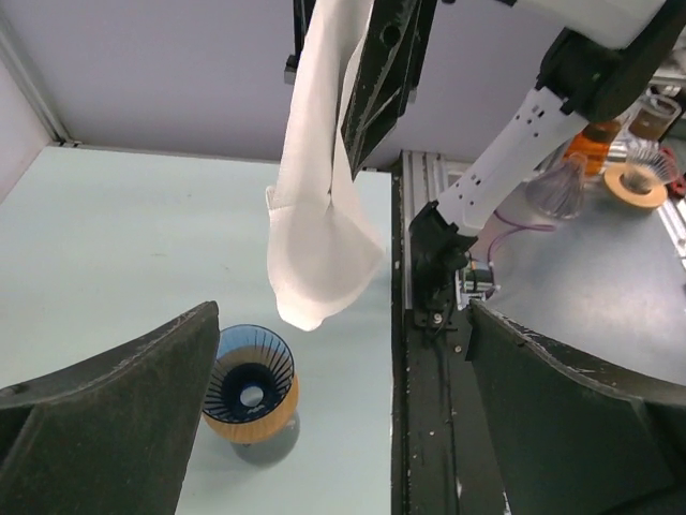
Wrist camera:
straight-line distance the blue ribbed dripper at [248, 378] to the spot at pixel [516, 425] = 15.2 in
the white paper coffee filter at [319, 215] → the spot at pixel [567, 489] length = 4.1 in
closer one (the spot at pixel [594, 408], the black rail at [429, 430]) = the spot at pixel [594, 408]
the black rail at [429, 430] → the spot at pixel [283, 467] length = 7.6 in
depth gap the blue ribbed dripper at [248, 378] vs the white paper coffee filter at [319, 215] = 11.9 in
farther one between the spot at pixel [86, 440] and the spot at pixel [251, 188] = the spot at pixel [251, 188]
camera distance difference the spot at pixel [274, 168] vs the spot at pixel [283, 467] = 12.5 in
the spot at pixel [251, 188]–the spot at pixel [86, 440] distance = 29.9 in
